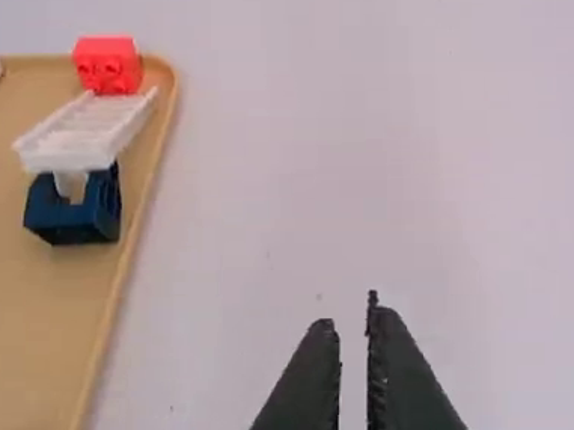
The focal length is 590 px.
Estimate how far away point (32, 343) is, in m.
0.248
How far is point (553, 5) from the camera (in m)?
0.453
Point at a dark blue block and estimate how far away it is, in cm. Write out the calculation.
Position in the image: (74, 208)
Opposite edges: (25, 211), (121, 202)
Span in the image = sqrt((121 - 25)**2 + (211 - 202)**2) = 96 px
Real span ~ 4.2 cm
Depth = focal length * real span / span in the image = 590 * 4.2 / 96 = 25.8 cm
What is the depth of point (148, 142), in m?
0.330
